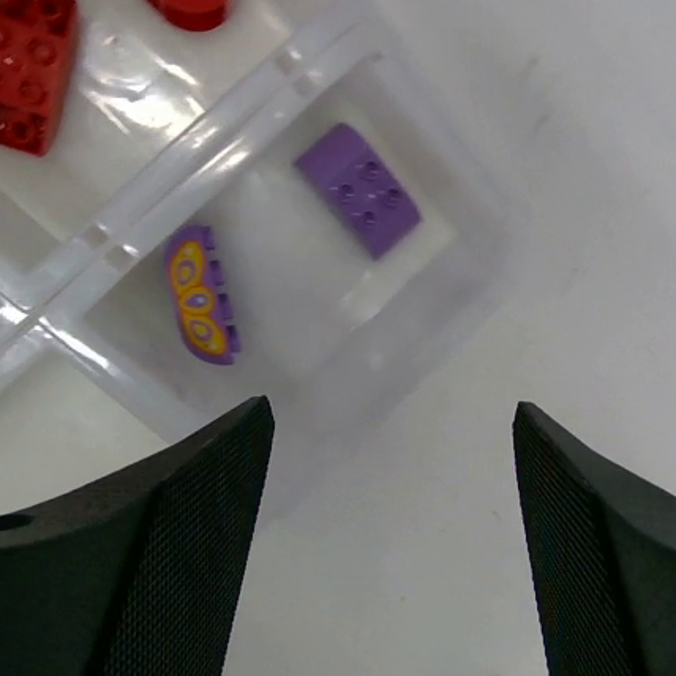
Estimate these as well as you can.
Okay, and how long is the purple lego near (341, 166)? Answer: It's 5.9 centimetres long.
